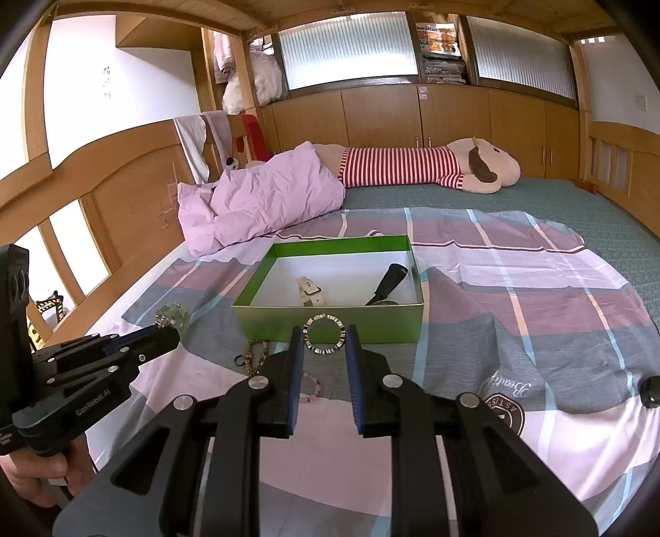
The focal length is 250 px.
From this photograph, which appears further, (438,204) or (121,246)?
(438,204)

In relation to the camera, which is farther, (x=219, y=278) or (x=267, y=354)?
(x=219, y=278)

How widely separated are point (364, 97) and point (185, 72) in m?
2.298

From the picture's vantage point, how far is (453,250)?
51.8 centimetres

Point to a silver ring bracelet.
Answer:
[324,333]

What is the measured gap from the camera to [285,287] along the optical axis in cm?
50.2

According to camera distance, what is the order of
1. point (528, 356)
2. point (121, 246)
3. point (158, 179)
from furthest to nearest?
1. point (158, 179)
2. point (121, 246)
3. point (528, 356)

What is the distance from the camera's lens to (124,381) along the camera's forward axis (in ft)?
0.326

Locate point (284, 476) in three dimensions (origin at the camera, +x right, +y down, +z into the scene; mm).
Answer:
(-45, 224, 204)

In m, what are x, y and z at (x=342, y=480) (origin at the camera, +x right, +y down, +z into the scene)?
(0.017, 0.218, 0.195)

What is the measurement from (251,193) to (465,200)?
2.386 feet

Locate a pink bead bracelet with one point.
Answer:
(312, 388)

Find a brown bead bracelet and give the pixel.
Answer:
(256, 355)

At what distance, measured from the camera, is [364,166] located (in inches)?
40.04

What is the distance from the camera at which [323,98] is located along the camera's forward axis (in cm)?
108.5

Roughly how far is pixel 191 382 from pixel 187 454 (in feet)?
1.169

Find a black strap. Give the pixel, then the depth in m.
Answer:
[388,283], 0.438 m

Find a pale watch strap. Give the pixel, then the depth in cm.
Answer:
(309, 291), 39.2 cm

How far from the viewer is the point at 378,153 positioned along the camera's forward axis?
3.356ft

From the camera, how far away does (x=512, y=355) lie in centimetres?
24.9

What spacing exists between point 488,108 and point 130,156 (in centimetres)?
151.3

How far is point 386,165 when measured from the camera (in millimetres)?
998
